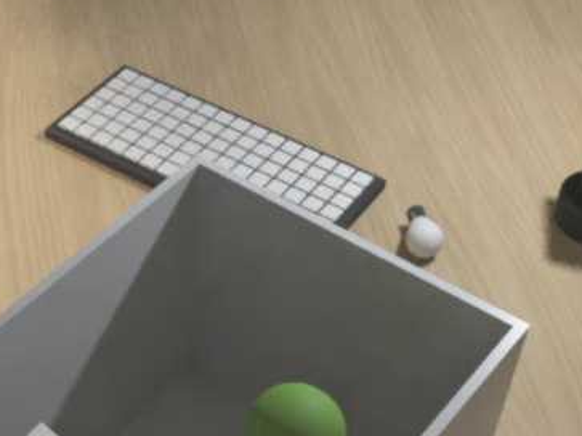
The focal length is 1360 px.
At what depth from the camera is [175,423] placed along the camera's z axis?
3.459 ft

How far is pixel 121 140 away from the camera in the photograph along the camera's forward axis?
1.285m

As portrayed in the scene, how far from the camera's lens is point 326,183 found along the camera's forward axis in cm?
126.5

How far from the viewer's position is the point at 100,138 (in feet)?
4.213

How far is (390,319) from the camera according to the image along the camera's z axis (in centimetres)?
92.6

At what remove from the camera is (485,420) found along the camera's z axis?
34.95 inches

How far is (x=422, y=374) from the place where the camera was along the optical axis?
0.936 metres

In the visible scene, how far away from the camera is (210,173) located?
3.126 feet
